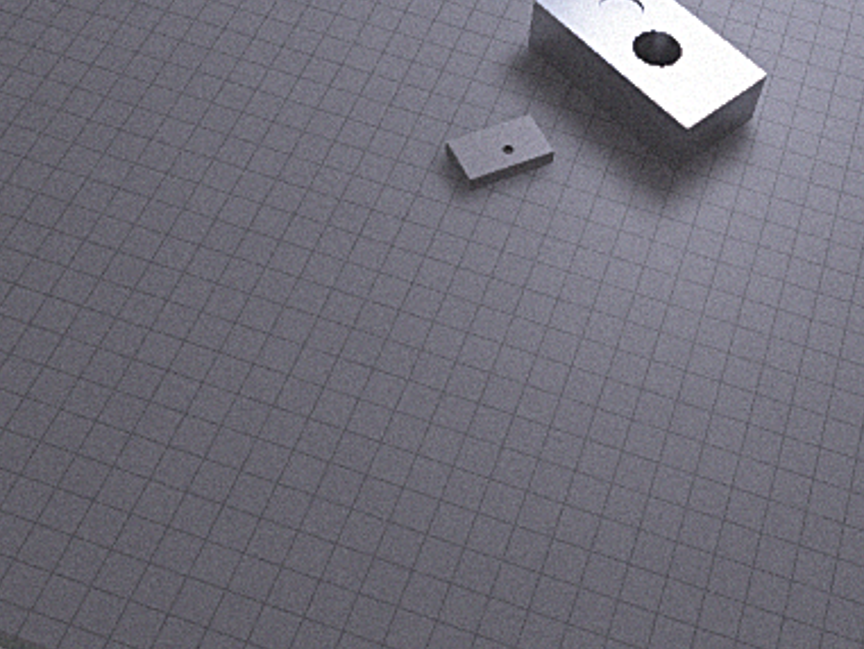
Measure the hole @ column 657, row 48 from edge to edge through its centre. 3.9 cm
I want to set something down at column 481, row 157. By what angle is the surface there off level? 0 degrees
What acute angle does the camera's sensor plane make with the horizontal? 33 degrees
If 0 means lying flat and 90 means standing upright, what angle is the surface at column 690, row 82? 0 degrees
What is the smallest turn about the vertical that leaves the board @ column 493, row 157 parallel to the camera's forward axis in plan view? 62 degrees
